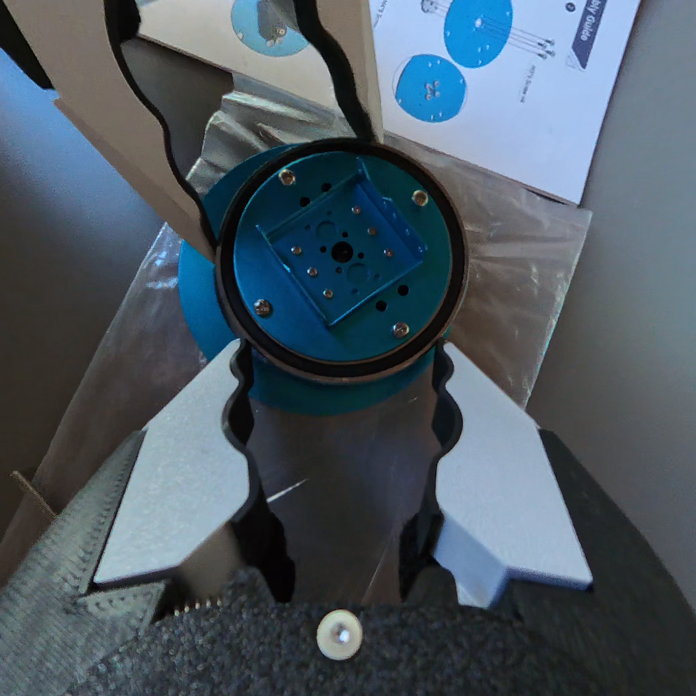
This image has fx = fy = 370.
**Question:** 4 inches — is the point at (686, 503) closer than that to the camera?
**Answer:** no

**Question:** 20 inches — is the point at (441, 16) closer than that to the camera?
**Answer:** yes

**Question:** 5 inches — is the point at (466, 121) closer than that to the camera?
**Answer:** no

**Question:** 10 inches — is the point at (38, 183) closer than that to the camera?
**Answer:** yes

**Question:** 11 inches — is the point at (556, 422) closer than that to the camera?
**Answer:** yes

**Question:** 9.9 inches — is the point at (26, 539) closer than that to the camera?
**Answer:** yes

